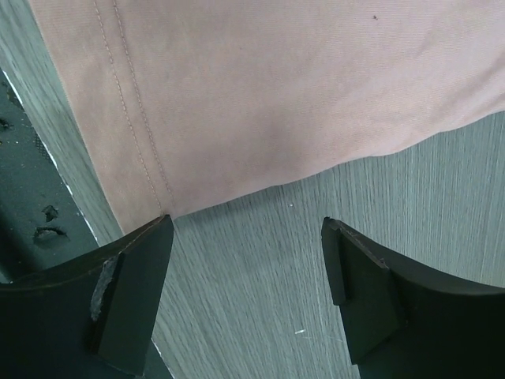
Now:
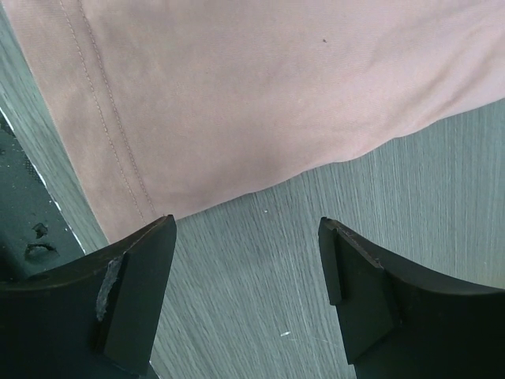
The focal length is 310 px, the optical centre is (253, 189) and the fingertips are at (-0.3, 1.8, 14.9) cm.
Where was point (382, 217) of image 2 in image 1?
[412, 217]
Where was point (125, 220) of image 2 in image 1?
[141, 209]
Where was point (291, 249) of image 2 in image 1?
[314, 245]
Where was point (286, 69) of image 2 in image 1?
[329, 49]
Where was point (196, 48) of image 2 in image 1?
[231, 19]
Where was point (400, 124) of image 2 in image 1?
[447, 117]
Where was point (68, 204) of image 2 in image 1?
[80, 188]
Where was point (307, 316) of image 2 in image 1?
[324, 314]
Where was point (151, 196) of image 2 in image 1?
[171, 184]
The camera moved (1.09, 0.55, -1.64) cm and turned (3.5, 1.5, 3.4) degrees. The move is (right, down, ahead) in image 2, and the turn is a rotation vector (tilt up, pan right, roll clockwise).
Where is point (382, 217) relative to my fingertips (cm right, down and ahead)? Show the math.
Match in image 1: (412, 217)
Lens distortion: small
Corrected for the turn = (412, 217) rotated by (-3.5, -1.5, -3.4) degrees = (405, 227)
Disparity in x = 405 − 382 = 23 px
Pixels from centre = 405 − 253 = 152 px
Depth = (focal length × move right − pixels from centre × move ahead) / disparity = (310 × 1.09 − 152 × (-1.64)) / 23 = (337.9 − (-249.28)) / 23 = 587.18 / 23 = 25.5 cm
Right of the camera = (x − centre x) × depth / focal length = (382 − 253) × 25.5 / 310 = 10.6 cm
Down from the camera = (y − centre y) × depth / focal length = (217 − 189) × 25.5 / 310 = 2.3 cm
From the fingertips = (right, down, depth) − fingertips = (10.6, 2.3, 25.5) − (-0.3, 1.8, 14.9) = (10.9, 0.5, 10.6) cm
Between the fingers? no
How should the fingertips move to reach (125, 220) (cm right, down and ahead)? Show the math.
Match in image 1: (141, 209)
Lens distortion: small
Corrected for the turn = (141, 209) rotated by (-3.5, -1.5, -3.4) degrees = (133, 235)
Disparity in y = 235 − 220 = 15 px
Pixels from centre = 235 − 189 = 46 px
Depth = (focal length × move down − pixels from centre × move ahead) / disparity = (310 × 0.55 − 46 × (-1.64)) / 15 = (170.5 − (-75.44)) / 15 = 245.94 / 15 = 16.4 cm
Right of the camera = (x − centre x) × depth / focal length = (125 − 253) × 16.4 / 310 = -6.8 cm
Down from the camera = (y − centre y) × depth / focal length = (220 − 189) × 16.4 / 310 = 1.6 cm
From the fingertips = (right, down, depth) − fingertips = (-6.8, 1.6, 16.4) − (-0.3, 1.8, 14.9) = (-6.5, -0.2, 1.5) cm
Between the fingers? no
